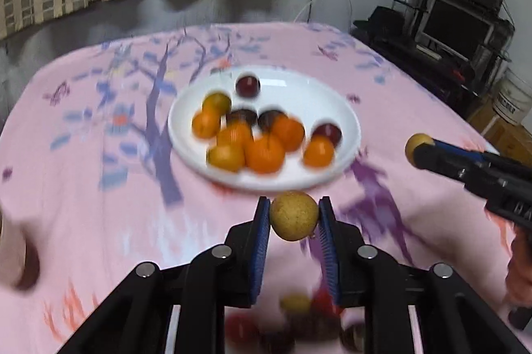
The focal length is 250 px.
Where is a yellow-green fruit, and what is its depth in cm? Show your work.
Location: (293, 210)
Endpoints: (294, 191), (294, 241)
Span in the image = 241 − 191 = 50 px
Real span ≈ 2.3 cm
Distance = focal length × real span / span in the image = 250 × 2.3 / 50 = 11.5 cm
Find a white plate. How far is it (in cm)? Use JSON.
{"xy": [295, 92], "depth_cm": 40.9}
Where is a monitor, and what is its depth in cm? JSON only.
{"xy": [460, 30], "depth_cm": 111.6}
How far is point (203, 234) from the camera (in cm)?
21.7
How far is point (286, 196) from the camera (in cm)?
11.6
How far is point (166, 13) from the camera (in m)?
0.823
